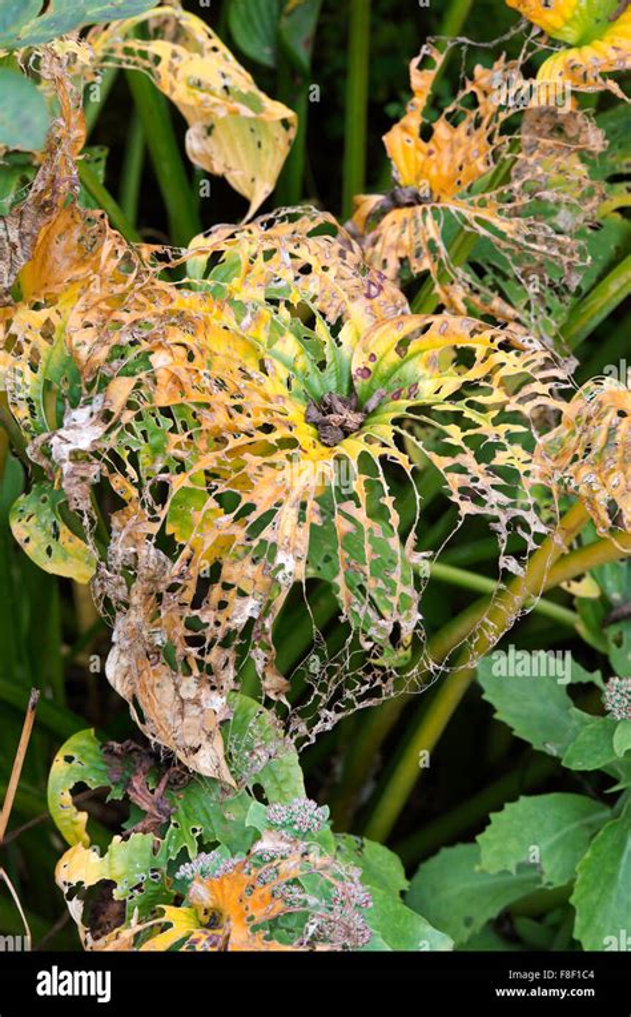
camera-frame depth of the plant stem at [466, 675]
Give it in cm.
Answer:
109.6 cm
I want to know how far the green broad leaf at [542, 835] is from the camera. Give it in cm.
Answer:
108.2 cm
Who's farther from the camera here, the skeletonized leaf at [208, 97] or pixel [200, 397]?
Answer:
the skeletonized leaf at [208, 97]
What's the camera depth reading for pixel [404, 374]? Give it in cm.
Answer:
96.8 cm
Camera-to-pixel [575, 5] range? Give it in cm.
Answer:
104.9 cm
